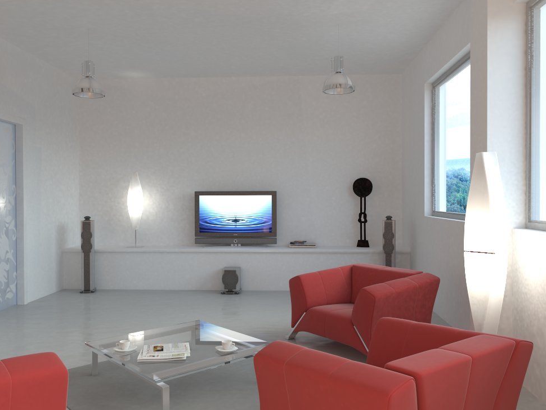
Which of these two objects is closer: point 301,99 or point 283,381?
point 283,381

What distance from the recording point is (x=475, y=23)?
4.28m

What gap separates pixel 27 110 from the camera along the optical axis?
22.9 ft

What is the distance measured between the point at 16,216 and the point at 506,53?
20.5 ft

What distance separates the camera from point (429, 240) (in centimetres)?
656

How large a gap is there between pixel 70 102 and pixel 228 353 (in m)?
6.18

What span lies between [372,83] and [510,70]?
4418mm

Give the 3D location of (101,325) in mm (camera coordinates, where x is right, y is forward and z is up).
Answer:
(-1966, 5711, -1378)

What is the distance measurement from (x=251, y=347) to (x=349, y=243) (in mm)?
4764

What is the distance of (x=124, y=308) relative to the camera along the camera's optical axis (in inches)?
260

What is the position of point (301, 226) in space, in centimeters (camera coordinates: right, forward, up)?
(49, 842, -36)

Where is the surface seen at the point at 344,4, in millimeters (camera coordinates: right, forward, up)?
(754, 5290, 2125)

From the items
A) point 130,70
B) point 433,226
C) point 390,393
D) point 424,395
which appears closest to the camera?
point 390,393

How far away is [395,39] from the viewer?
6.49 metres

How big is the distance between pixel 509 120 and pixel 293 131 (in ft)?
15.3

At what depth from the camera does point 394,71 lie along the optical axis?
810cm

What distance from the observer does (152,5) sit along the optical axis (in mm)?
5302

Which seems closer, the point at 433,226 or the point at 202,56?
the point at 433,226

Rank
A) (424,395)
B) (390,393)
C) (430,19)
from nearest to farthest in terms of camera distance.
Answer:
(390,393)
(424,395)
(430,19)

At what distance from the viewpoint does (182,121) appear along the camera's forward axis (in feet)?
27.9

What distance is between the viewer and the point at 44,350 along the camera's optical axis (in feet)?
15.7

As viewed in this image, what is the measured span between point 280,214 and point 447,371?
6338mm

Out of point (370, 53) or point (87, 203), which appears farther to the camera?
point (87, 203)
